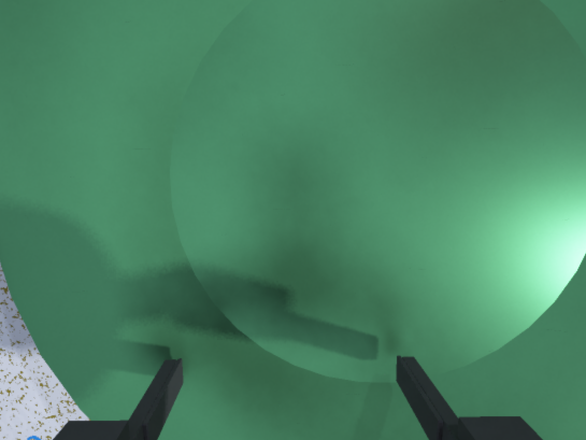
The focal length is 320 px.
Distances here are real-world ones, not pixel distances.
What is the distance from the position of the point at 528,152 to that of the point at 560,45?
0.111 feet

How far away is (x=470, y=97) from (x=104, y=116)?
4.73 inches

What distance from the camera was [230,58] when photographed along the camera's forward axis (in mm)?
107

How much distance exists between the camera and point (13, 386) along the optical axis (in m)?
0.129

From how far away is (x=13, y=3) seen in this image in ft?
0.296

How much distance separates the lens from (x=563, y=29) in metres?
0.106

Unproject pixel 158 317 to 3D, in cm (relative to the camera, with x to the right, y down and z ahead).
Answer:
(-4.9, 3.5, 11.5)

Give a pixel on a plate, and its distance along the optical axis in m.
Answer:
(315, 196), 0.114 m

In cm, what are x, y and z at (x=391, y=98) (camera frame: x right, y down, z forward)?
(3.2, -4.0, 10.9)

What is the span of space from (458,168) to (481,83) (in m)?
0.028

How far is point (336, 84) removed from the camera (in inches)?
4.27

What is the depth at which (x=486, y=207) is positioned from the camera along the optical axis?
0.375 ft

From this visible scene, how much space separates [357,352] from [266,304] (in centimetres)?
3.8

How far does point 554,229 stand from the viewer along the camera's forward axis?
115 mm

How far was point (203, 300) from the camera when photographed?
119 millimetres
